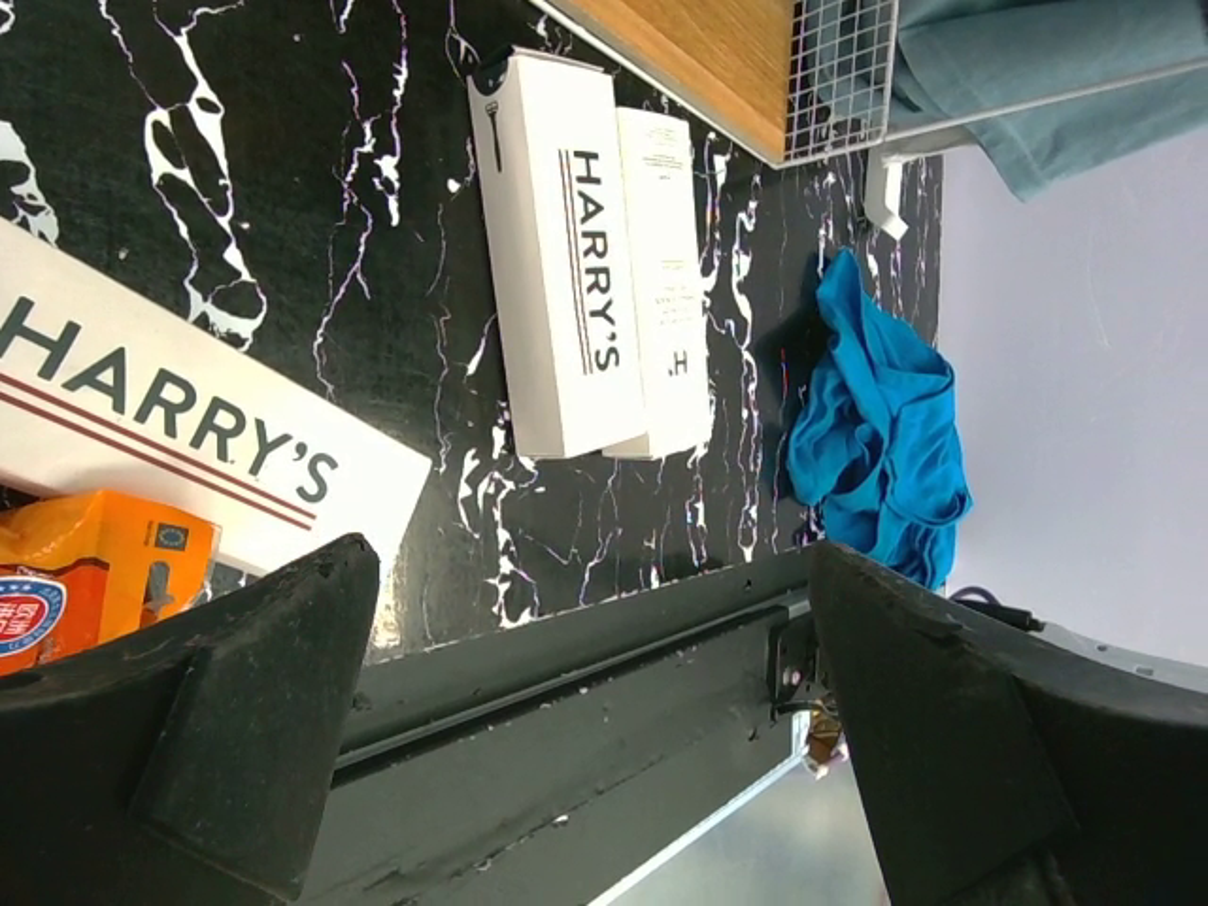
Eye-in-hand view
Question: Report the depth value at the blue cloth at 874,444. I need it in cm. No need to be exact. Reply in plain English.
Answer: Seen from the camera, the blue cloth at 874,444 lies at a depth of 56 cm.

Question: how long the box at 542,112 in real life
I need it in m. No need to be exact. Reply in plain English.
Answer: Physically, the box at 542,112 is about 0.17 m in length.

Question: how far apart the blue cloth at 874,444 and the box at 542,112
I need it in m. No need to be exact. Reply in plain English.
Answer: distance from the blue cloth at 874,444 to the box at 542,112 is roughly 0.37 m

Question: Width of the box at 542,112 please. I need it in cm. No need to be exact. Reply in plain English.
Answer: The width across the box at 542,112 works out to 6 cm.

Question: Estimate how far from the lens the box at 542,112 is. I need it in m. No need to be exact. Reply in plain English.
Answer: Measured from the camera, the box at 542,112 is 0.30 m away.

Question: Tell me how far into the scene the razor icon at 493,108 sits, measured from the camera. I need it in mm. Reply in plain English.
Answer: The razor icon at 493,108 sits 300 mm from the camera.

